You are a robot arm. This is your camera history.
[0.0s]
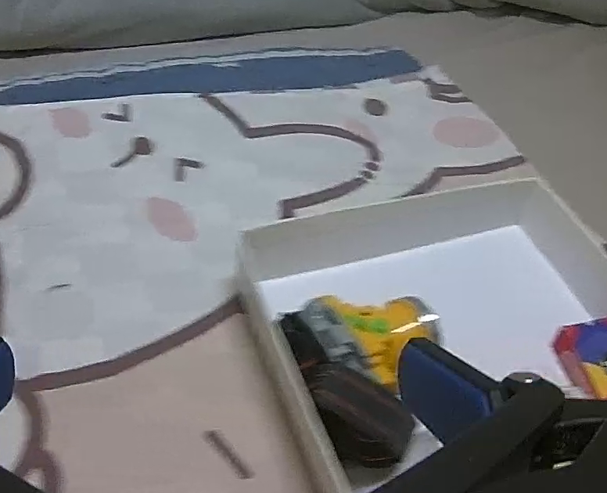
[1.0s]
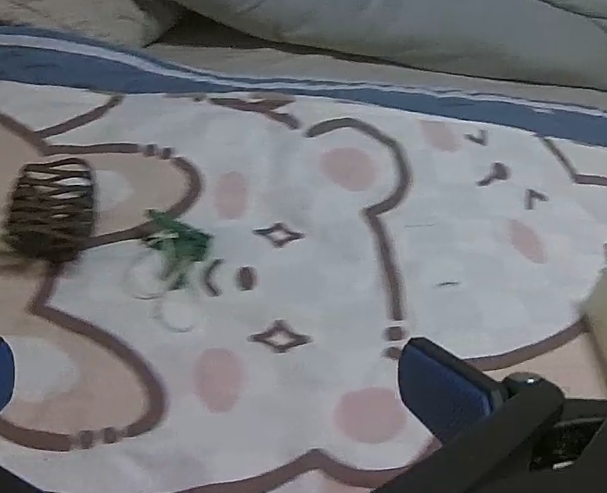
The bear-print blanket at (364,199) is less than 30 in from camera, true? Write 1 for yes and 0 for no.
1

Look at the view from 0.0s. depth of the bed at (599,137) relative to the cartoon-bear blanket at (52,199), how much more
about 10 in

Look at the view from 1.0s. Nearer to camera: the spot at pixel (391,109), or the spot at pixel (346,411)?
the spot at pixel (346,411)

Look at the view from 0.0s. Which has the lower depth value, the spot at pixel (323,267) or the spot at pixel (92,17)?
the spot at pixel (323,267)

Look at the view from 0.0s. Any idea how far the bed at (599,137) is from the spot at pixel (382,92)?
about 12 in

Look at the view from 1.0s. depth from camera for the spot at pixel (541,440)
about 4 in

